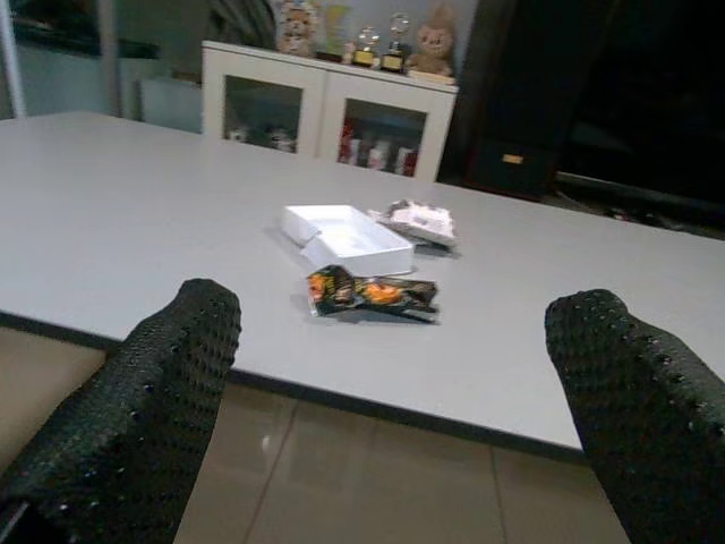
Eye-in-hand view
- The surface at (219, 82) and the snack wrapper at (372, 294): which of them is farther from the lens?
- The farther one is the surface at (219, 82).
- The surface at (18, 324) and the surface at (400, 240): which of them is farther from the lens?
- The farther one is the surface at (400, 240).
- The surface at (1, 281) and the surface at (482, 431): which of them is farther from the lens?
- The farther one is the surface at (1, 281).
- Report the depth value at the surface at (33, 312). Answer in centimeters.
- Roughly 34.1cm.
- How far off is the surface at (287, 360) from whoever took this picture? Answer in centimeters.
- The camera is 34.0cm from the surface at (287, 360).
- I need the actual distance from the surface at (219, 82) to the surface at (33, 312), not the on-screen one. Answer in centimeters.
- Best guess: 107.3cm.
